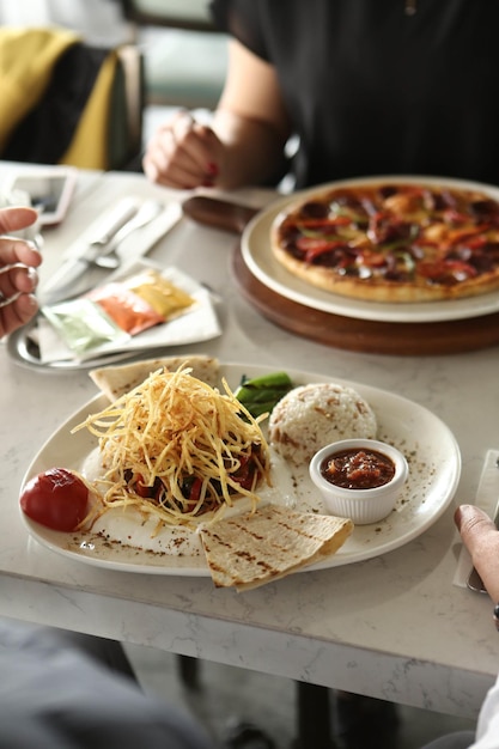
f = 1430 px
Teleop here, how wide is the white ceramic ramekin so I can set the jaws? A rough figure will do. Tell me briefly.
About 66 mm.
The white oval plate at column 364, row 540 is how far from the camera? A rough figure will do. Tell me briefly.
Depth: 1020 mm.
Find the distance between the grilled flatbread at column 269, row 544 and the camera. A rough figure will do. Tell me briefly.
About 1001 mm from the camera.
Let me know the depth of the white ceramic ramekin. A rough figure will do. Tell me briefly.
Around 1016 mm.
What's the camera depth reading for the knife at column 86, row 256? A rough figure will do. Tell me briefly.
Estimated at 1382 mm.
